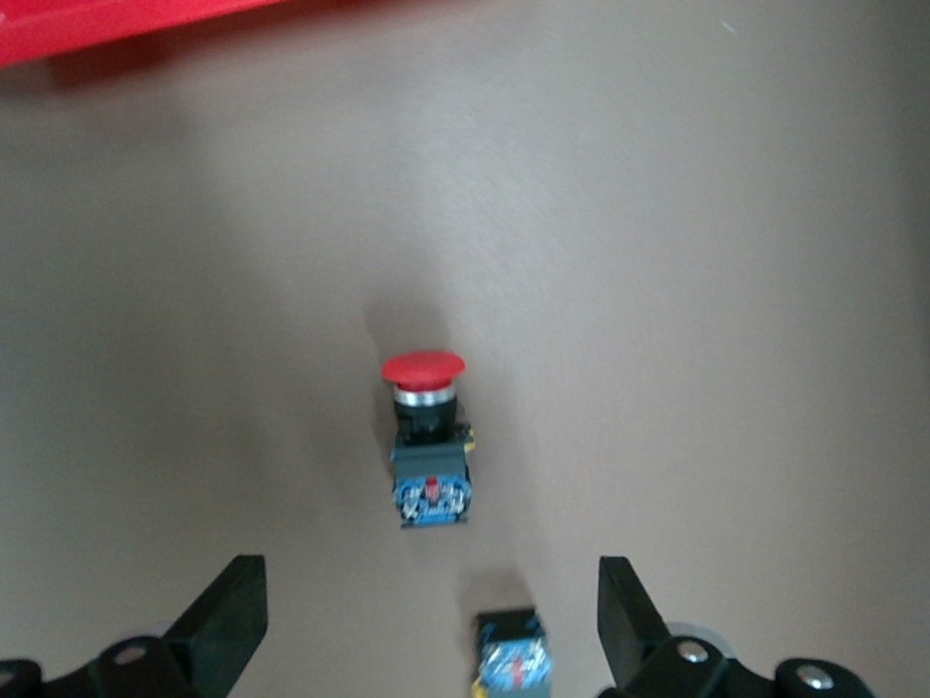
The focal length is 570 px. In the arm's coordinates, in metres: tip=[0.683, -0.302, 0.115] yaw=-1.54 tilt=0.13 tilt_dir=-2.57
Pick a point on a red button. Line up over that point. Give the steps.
Red button: pixel (427, 436)
Going straight down, the gripper lands at: (433, 453)
Gap right in the image ≈ -0.002 m
Gap up in the image ≈ 0.007 m
Image right, in the arm's axes = (cos(yaw), sin(yaw)) = (cos(-1.54), sin(-1.54)) = (0.031, -1.000)
Image up, in the arm's axes = (-sin(yaw), cos(yaw)) = (1.000, 0.031)
Move = gap right × image right + gap up × image up = -0.002 × (0.031, -1.000) + 0.007 × (1.000, 0.031) = (0.007, 0.002) m
Goal = tip + move = (0.683, -0.302) + (0.007, 0.002) = (0.690, -0.300) m
Length of the move = √(0.007² + 0.002²) = 0.007 m
Lined up before the move (within 0.02 m)? 0.007 < 0.02, so yes
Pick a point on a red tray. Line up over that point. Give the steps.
Red tray: pixel (116, 26)
Going straight down, the gripper lands at: (433, 453)
Gap right in the image ≈ -0.117 m
Gap up in the image ≈ 0.179 m
Image right, in the arm's axes = (cos(yaw), sin(yaw)) = (cos(-1.54), sin(-1.54)) = (0.031, -1.000)
Image up, in the arm's axes = (-sin(yaw), cos(yaw)) = (1.000, 0.031)
Move = gap right × image right + gap up × image up = -0.117 × (0.031, -1.000) + 0.179 × (1.000, 0.031) = (0.175, 0.123) m
Goal = tip + move = (0.683, -0.302) + (0.175, 0.123) = (0.858, -0.179) m
Length of the move = √(0.175² + 0.123²) = 0.214 m
Lined up before the move (within 0.02 m)? 0.214 ≥ 0.02, so no
